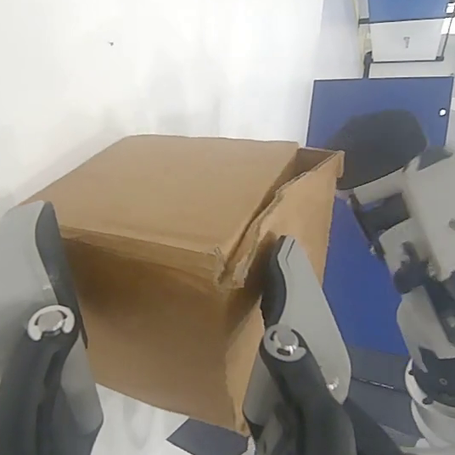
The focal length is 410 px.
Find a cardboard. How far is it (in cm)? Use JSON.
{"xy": [170, 227], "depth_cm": 11.8}
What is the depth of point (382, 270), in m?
0.58
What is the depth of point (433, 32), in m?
4.91
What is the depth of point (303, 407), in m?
0.08
